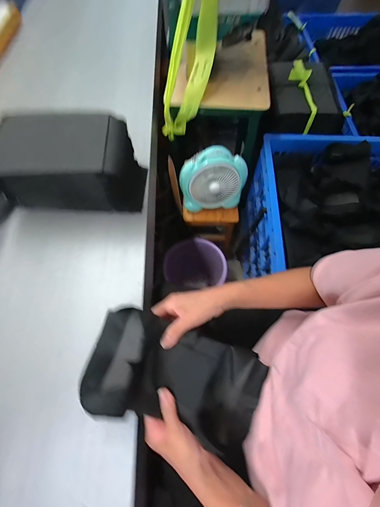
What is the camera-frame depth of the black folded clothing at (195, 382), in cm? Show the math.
Opposite edges: (93, 350), (252, 417)
Physical size parallel to the image plane ≈ 27.6 cm
Size in the image = √((252 − 93)² + (417 − 350)²) = 173 px
Focal length ≈ 230 px
Depth = focal length × physical size / size in the image = 230 × 27.6 / 173 = 36.7 cm
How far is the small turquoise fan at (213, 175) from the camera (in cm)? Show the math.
Opposite edges: (179, 178), (247, 178)
Physical size parallel to the image plane ≈ 25.2 cm
Size in the image = 247 − 179 = 68 px
Depth = focal length × physical size / size in the image = 230 × 25.2 / 68 = 85.2 cm
